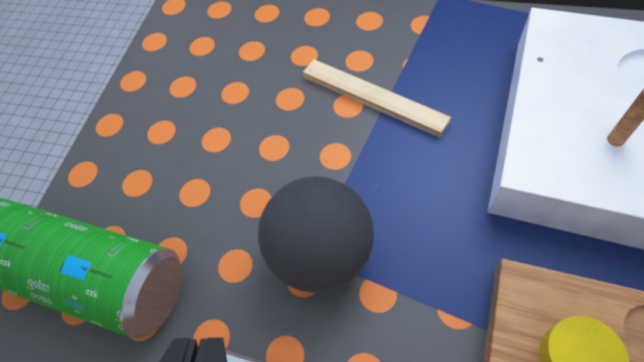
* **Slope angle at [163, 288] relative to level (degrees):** 90
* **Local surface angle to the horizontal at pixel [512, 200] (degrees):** 90
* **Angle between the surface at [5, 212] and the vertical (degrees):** 59
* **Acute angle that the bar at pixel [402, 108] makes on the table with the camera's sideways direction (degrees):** 34
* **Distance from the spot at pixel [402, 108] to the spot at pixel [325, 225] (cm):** 14
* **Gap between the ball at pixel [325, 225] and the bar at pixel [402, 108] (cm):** 9
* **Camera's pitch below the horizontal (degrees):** 60
